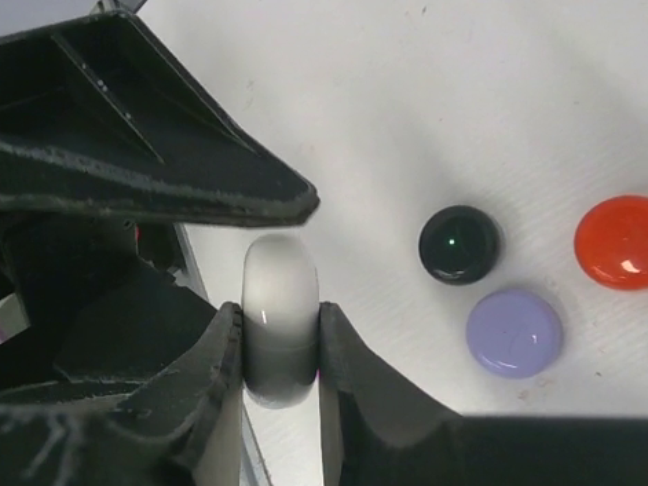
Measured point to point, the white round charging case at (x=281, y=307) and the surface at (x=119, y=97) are 2.9 in apart.
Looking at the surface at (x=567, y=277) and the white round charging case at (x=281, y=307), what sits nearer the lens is the white round charging case at (x=281, y=307).
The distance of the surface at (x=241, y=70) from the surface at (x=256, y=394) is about 16.1 in.
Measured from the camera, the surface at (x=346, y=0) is 17.2 in away.
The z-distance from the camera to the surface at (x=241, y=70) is 19.3 in.
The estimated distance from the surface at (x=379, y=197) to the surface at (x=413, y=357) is 4.4 in.
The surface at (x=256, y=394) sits 5.4 in from the camera.
